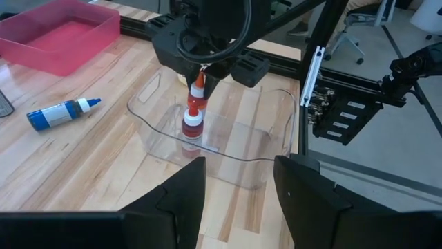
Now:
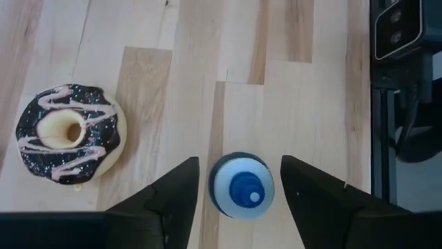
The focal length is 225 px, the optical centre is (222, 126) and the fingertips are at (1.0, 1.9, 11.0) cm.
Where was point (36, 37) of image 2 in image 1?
[100, 182]
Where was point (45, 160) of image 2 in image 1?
out of view
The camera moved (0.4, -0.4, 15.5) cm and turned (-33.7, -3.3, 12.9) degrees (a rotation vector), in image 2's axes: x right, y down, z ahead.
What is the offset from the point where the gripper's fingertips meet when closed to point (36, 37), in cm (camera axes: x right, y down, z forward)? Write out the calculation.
Match in image 1: (100, 182)
Lens distortion: small
With the camera's turn undone = (100, 182) rotated by (33.7, 3.3, -12.9) degrees = (117, 71)
Shift in x = 117 - 36 = 81 px
Pixels from centre = 117 - 222 = -105 px
Depth = (focal length · move right - pixels from centre · move ahead) / shift = (225 · 0.4 - (-105) · 15.5) / 81 = (90 - (-1627.5)) / 81 = 1717.5 / 81 = 21.2 cm
Right of the camera ≈ -17.8 cm
Down from the camera ≈ -8.5 cm
From the fingertips = (right, down, depth) - fingertips = (-17.8, -8.5, 21.2) - (1.0, 1.9, 11.0) = (-18.8, -10.4, 10.2) cm
Would the fingertips close on that exact spot? no
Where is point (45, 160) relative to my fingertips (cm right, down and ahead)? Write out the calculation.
Match in image 1: out of view, so can't triangulate
Depth ≈ 16.5 cm
Right of the camera ≈ -13.2 cm
Down from the camera ≈ 2.5 cm
From the fingertips = (right, down, depth) - fingertips = (-13.2, 2.5, 16.5) - (1.0, 1.9, 11.0) = (-14.2, 0.6, 5.5) cm
Would the fingertips close on that exact spot? no
